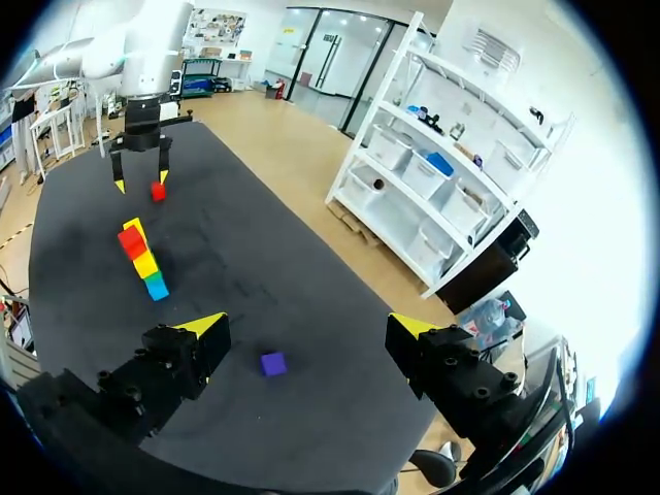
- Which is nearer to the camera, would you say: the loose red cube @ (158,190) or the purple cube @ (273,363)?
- the purple cube
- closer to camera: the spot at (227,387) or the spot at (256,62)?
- the spot at (227,387)
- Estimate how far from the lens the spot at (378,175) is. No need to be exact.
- 1.6 m
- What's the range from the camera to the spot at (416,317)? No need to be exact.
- 1.3 m
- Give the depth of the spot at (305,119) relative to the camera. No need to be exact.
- 3.0 m
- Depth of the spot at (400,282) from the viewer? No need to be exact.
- 1.5 m
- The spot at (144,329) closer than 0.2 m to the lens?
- no
